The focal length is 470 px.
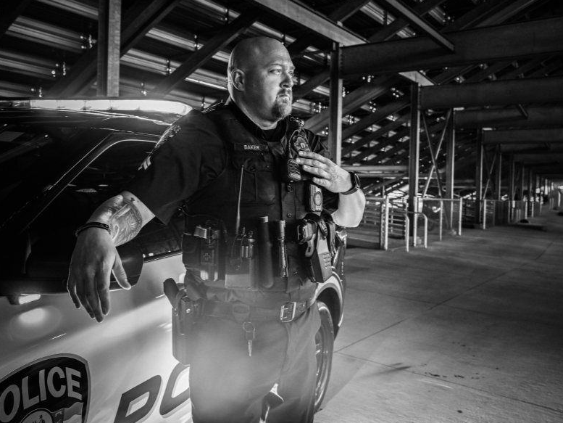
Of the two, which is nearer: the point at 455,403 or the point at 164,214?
the point at 164,214

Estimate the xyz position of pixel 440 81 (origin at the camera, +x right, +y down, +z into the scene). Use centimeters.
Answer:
(459, -375, 1367)

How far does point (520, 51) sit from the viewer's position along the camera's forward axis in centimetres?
798

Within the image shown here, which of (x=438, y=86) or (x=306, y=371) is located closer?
(x=306, y=371)

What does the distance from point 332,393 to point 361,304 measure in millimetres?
2347

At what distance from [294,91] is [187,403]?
11332mm

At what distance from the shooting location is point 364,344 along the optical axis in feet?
13.0

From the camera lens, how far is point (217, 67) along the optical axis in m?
10.8

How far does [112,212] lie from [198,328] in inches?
21.0

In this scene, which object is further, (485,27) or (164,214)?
(485,27)

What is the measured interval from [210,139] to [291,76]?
16.8 inches

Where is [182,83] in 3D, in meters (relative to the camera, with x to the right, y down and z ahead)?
(-2.42, -3.11, 11.51)

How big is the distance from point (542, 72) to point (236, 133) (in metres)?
18.4

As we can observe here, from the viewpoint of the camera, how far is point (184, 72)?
916 cm

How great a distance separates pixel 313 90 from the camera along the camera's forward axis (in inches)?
509

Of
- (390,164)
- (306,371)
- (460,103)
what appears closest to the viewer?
(306,371)

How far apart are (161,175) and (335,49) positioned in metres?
8.59

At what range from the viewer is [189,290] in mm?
1668

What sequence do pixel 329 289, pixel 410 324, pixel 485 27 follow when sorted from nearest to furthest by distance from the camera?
pixel 329 289
pixel 410 324
pixel 485 27

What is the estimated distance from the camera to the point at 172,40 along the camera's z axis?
29.4ft

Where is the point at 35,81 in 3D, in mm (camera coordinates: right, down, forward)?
(-4901, -2580, 9397)

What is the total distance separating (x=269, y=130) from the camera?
1.82 m

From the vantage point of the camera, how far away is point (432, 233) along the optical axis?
15.1m
